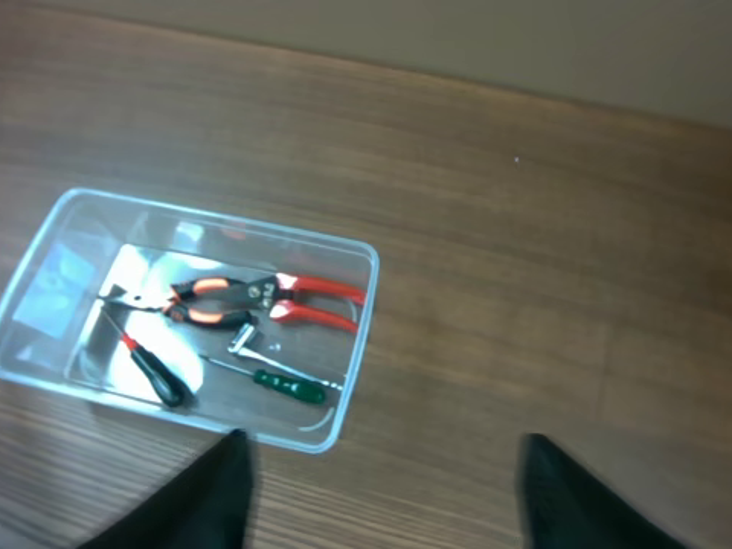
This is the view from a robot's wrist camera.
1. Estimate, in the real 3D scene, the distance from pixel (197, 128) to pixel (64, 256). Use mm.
233 mm
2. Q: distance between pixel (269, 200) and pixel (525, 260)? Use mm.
301 mm
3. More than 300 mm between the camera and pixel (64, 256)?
yes
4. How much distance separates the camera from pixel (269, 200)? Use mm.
585 mm
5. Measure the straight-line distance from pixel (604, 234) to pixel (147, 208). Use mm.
486 mm
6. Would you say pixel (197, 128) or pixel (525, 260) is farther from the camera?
pixel (197, 128)
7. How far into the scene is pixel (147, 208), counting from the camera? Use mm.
487 mm
